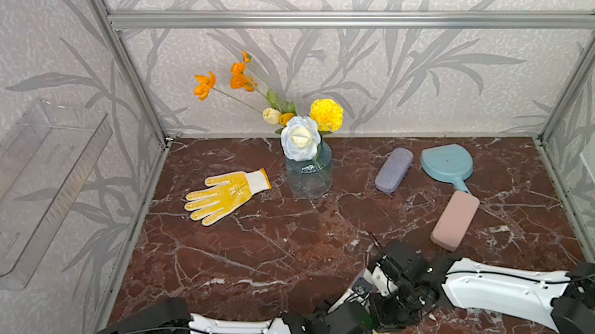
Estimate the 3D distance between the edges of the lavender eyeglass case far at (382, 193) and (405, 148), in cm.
15.8
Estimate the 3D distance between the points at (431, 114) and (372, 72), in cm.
24.1
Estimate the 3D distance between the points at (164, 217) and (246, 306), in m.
0.343
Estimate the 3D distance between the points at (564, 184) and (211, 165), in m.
1.027
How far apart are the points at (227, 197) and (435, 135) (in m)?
0.654
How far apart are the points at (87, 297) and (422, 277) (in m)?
0.762
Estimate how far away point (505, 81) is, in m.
1.137
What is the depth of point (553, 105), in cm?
118.8
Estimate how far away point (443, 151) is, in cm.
118.9
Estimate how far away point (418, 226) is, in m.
1.036
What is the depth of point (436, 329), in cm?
86.7
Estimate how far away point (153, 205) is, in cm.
108.6
